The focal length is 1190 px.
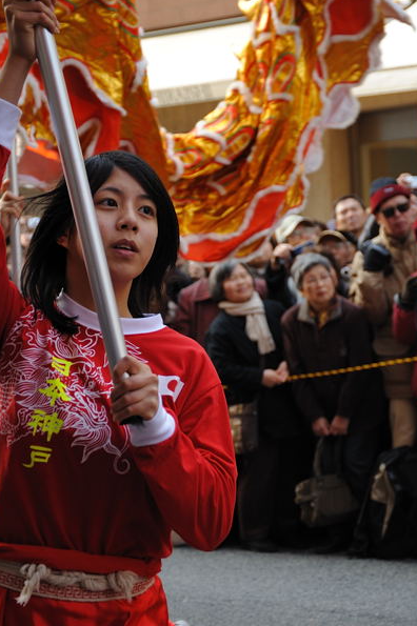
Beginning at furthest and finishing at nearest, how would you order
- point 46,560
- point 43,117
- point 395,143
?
point 395,143, point 43,117, point 46,560

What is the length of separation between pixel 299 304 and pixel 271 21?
2666 millimetres

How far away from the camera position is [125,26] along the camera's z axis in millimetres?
3556

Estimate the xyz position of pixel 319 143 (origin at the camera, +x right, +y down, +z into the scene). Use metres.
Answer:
(0.36, -0.54, 3.79)

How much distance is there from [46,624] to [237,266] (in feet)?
14.3

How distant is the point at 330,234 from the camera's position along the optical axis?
6.63 m

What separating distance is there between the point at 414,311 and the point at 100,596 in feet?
13.0

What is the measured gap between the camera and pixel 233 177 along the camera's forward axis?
3758mm

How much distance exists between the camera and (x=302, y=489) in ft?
19.5

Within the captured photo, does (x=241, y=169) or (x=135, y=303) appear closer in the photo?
(x=135, y=303)

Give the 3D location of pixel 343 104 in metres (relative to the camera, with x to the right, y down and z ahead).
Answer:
(0.43, -0.67, 3.79)

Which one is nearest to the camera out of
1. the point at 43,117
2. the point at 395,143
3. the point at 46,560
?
the point at 46,560

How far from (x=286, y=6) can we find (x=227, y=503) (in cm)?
209

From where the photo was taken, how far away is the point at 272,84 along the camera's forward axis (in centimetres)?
367

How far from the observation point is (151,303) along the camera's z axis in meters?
2.30

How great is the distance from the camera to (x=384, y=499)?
5.68 meters

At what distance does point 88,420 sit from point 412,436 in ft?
13.6

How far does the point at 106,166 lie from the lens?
208cm

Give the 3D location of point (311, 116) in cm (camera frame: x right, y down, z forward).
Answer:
(32, -62, 370)

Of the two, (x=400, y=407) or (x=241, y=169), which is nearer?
(x=241, y=169)

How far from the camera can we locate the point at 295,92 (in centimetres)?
368

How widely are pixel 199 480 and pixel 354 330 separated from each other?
4.22 m

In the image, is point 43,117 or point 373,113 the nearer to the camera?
point 43,117
